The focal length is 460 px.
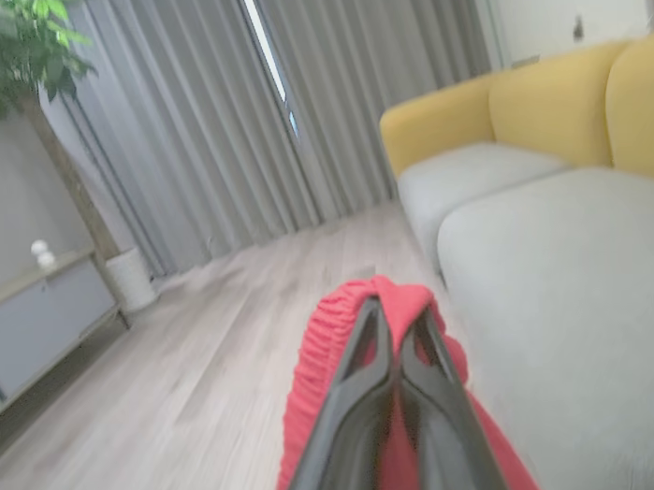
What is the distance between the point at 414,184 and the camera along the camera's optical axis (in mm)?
2041

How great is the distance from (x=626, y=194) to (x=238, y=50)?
2.939 meters

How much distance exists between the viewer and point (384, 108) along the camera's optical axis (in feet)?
11.000

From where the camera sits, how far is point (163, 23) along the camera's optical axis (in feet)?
10.875

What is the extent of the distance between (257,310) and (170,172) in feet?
5.766

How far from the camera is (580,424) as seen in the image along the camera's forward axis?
1.575ft

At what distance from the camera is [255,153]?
11.444 feet

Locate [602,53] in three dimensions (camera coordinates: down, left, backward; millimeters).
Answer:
(-601, -852, -1343)

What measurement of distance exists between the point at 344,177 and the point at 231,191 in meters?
0.841

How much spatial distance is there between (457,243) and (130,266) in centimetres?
237.3

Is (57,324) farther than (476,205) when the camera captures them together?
Yes

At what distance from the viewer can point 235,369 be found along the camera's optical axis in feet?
5.726

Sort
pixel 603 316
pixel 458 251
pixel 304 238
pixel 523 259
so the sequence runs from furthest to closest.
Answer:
pixel 304 238 > pixel 458 251 > pixel 523 259 > pixel 603 316

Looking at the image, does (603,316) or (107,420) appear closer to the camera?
(603,316)

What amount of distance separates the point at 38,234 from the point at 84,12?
1.567 metres

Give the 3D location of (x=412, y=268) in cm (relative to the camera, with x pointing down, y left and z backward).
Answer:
(10.7, -38.2, -202.6)

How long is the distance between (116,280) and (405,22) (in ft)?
8.282

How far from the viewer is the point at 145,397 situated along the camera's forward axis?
1.814 m

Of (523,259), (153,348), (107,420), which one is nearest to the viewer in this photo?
(523,259)

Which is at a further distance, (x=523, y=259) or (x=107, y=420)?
(x=107, y=420)

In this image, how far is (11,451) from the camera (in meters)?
1.804

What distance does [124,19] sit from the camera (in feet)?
10.900

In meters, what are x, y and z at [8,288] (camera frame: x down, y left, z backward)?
(0.205, 1.455, -2.283)
